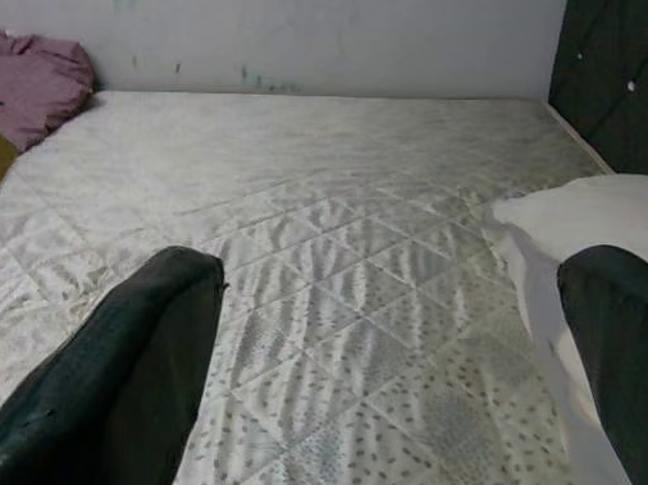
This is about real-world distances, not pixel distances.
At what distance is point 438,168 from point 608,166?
1.112ft

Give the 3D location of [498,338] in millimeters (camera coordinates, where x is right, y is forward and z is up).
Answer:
(211, 619, -116)

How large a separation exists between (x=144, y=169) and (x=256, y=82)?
0.525 meters

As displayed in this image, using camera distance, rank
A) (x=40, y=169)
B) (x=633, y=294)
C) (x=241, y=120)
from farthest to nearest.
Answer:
(x=241, y=120) → (x=40, y=169) → (x=633, y=294)

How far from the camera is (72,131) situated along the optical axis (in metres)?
1.211

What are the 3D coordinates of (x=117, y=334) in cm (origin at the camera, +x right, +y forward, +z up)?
(-2.6, 6.8, -1.2)

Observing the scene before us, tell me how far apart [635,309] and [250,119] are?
1238 mm

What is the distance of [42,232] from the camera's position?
84.5cm

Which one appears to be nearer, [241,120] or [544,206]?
[544,206]

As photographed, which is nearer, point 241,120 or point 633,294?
point 633,294

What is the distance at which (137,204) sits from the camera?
35.93 inches

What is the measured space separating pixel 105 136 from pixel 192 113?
0.719ft

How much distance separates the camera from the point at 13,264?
773 millimetres

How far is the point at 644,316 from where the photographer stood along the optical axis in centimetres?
7.5

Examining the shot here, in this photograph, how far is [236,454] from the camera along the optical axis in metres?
0.498

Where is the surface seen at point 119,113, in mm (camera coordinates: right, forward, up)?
(-501, 1306, 318)

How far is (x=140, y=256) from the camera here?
776 mm

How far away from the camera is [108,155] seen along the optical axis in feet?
3.575

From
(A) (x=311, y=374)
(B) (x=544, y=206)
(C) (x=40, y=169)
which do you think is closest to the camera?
(A) (x=311, y=374)

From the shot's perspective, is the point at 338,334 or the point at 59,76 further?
the point at 59,76

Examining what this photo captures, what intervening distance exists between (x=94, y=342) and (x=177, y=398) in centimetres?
2.0

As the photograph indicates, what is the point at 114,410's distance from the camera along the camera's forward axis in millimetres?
63

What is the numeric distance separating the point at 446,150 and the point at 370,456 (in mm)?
747
